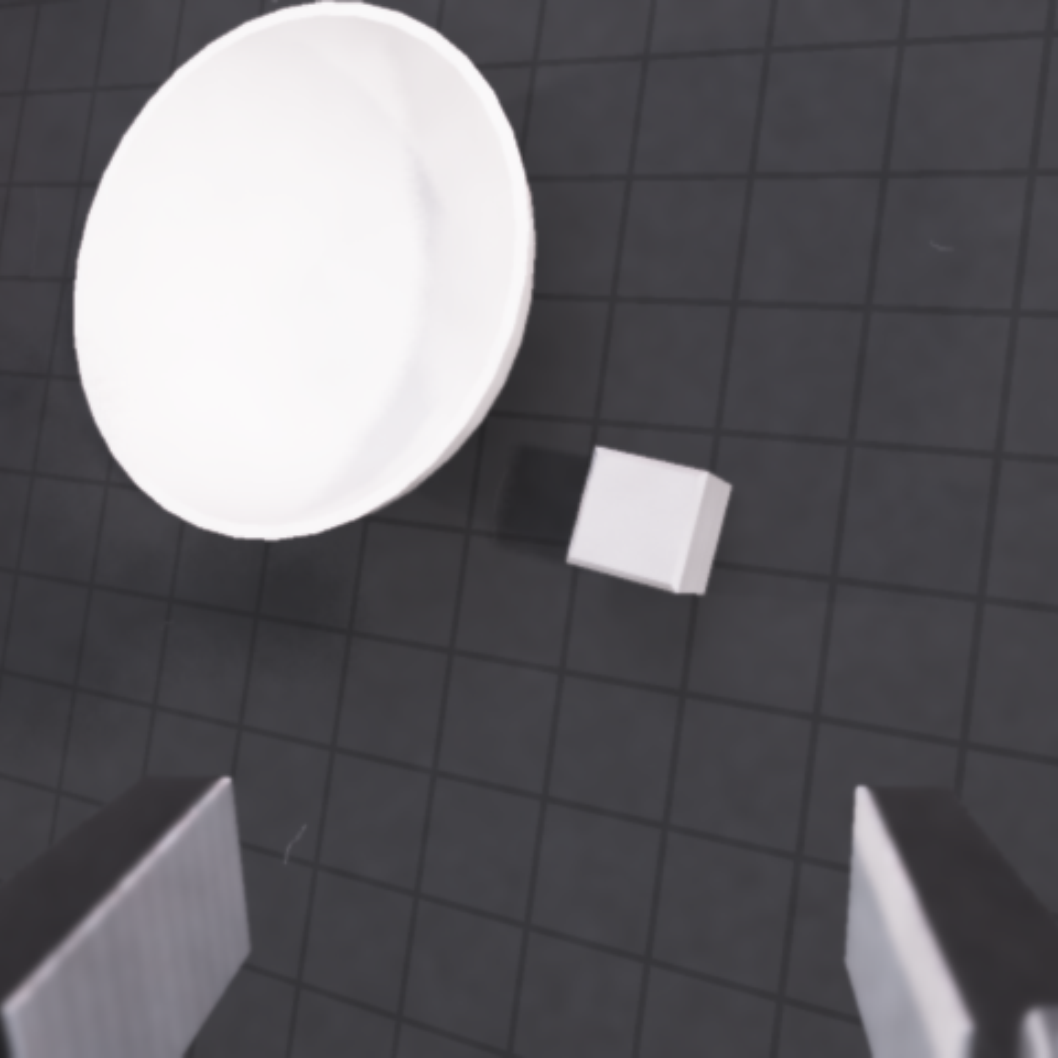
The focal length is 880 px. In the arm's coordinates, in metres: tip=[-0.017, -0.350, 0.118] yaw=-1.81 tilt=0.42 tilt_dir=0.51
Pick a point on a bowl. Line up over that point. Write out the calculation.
Bowl: at (305, 272)
Where the gripper would land: (777, 705)
Gap right in the picture ≈ -0.135 m
Gap up in the picture ≈ 0.115 m
Picture right, in the arm's axes = (cos(yaw), sin(yaw)) = (cos(-1.81), sin(-1.81)) = (-0.237, -0.972)
Picture up, in the arm's axes = (-sin(yaw), cos(yaw)) = (0.972, -0.237)
Move = gap right × picture right + gap up × picture up = -0.135 × (-0.237, -0.972) + 0.115 × (0.972, -0.237) = (0.144, 0.104) m
Goal = tip + move = (-0.017, -0.350) + (0.144, 0.104) = (0.127, -0.246) m
Distance to move = √(0.144² + 0.104²) = 0.178 m
Lined up already (within 0.02 m)? 0.178 ≥ 0.02, so no
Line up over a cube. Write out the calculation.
Cube: at (649, 521)
Where the gripper would land: (777, 705)
Gap right in the picture ≈ -0.023 m
Gap up in the picture ≈ 0.041 m
Picture right, in the arm's axes = (cos(yaw), sin(yaw)) = (cos(-1.81), sin(-1.81)) = (-0.237, -0.972)
Picture up, in the arm's axes = (-sin(yaw), cos(yaw)) = (0.972, -0.237)
Move = gap right × picture right + gap up × picture up = -0.023 × (-0.237, -0.972) + 0.041 × (0.972, -0.237) = (0.045, 0.013) m
Goal = tip + move = (-0.017, -0.350) + (0.045, 0.013) = (0.028, -0.337) m
Distance to move = √(0.045² + 0.013²) = 0.047 m
Lined up already (within 0.02 m)? 0.047 ≥ 0.02, so no
